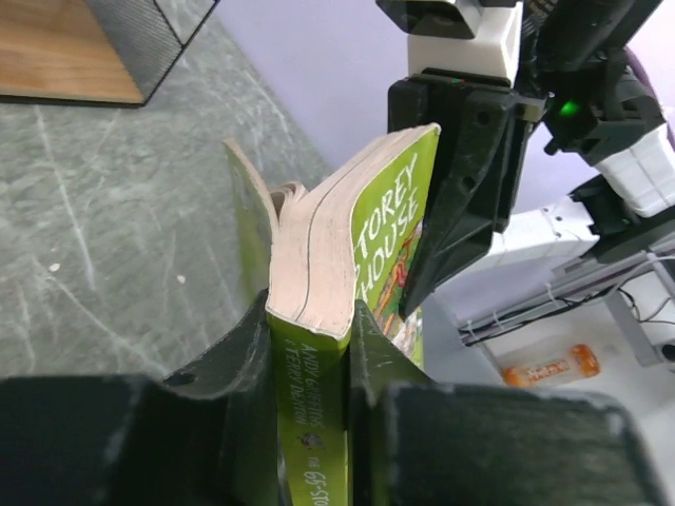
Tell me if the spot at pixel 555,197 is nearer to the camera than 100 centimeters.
yes

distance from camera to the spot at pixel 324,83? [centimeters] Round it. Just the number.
75

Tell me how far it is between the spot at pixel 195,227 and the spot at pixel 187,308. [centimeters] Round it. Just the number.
10

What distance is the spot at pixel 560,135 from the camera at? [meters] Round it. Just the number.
0.30

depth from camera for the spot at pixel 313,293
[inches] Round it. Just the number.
5

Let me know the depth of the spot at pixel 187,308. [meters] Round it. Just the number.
0.39

